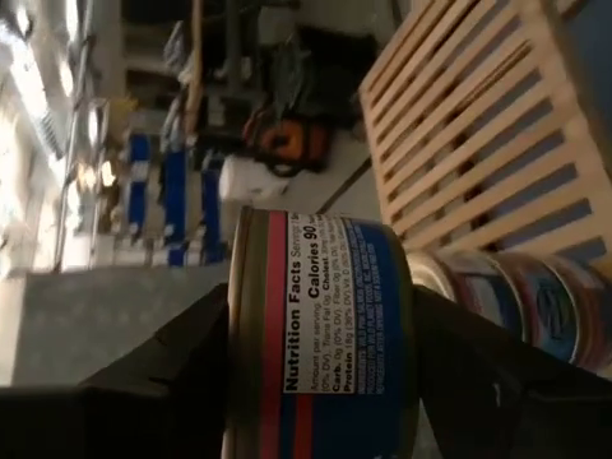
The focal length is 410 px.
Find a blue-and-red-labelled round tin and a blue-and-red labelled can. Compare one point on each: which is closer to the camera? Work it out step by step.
Blue-and-red-labelled round tin: pixel (598, 304), depth ~ 23.2 cm
Blue-and-red labelled can: pixel (323, 406), depth ~ 8.4 cm
Depths: 8.4 < 23.2
Closer to the camera: blue-and-red labelled can
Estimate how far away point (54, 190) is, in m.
4.082
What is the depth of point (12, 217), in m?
3.866
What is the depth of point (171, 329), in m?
0.077
